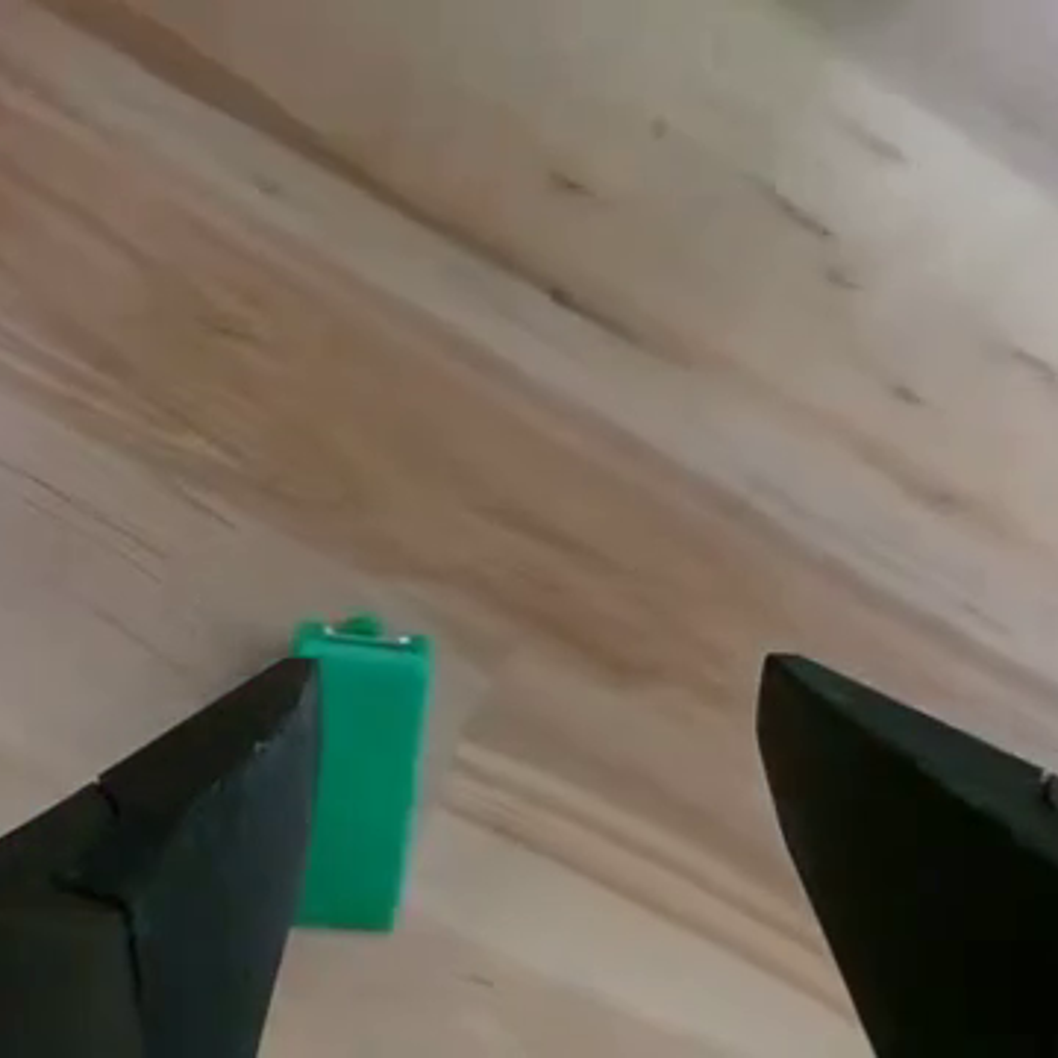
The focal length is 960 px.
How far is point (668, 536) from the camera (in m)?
0.14
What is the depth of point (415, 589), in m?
0.13
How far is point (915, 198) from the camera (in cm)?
13.1
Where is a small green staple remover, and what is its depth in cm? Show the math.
Position in the image: (360, 771)
Endpoints: (361, 615), (361, 930)
Apparent span = 930 - 615 = 315 px
Actual span: about 4.1 cm
Distance = focal length * actual span / apparent span = 960 * 4.1 / 315 = 12.5 cm
